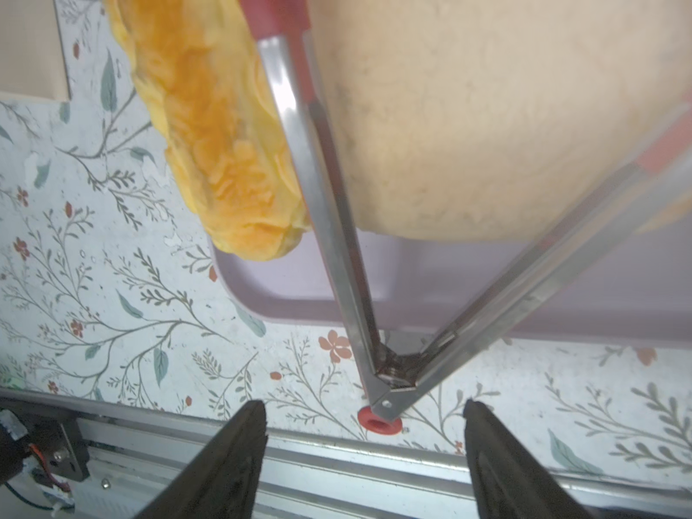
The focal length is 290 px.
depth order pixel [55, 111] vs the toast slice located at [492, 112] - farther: pixel [55, 111]
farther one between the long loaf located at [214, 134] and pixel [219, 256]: pixel [219, 256]
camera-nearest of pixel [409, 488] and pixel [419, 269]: pixel [419, 269]
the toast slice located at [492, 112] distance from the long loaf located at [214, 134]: 8.7 centimetres
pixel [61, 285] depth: 25.3 centimetres
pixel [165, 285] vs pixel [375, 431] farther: pixel [165, 285]
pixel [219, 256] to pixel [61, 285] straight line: 18.7 centimetres
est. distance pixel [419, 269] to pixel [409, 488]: 12.3 centimetres
